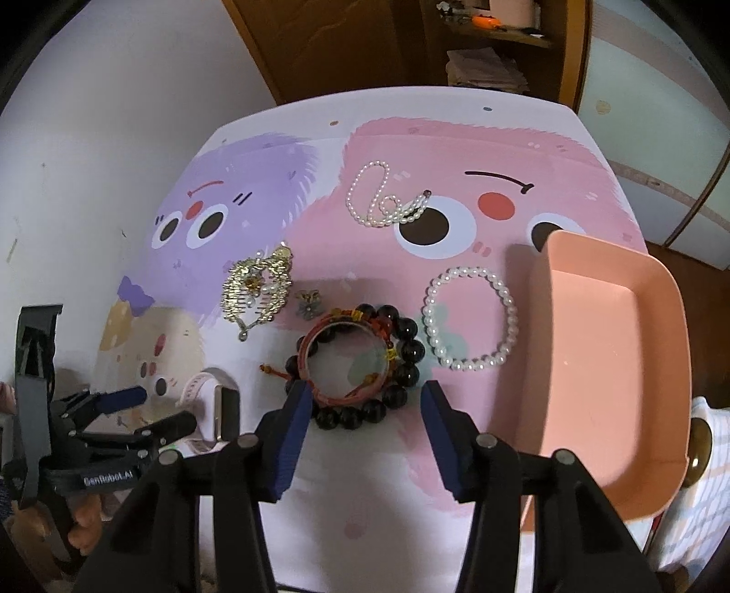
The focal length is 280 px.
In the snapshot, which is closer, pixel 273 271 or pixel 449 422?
pixel 449 422

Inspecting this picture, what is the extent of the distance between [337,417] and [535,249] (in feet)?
0.635

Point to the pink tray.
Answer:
(611, 365)

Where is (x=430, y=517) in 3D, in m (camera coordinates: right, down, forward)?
(0.040, 0.126, 0.136)

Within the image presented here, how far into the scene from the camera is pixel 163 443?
0.426ft

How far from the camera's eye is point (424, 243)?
0.211 meters

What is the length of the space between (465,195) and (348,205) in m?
0.106

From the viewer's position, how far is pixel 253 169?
0.312m

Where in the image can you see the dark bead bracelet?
(360, 365)

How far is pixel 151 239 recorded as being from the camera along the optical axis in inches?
12.62

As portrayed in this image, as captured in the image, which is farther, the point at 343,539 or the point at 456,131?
the point at 456,131

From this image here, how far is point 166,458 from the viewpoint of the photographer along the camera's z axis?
59 mm

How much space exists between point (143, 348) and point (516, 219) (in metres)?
0.398

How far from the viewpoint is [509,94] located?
0.286m

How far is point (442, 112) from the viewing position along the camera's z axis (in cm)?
28.2

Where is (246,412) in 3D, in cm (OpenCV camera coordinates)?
(-9.0, 7.4, 18.9)

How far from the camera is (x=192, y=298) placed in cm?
24.6

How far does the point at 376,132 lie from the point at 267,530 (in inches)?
16.23

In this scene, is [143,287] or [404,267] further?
[143,287]
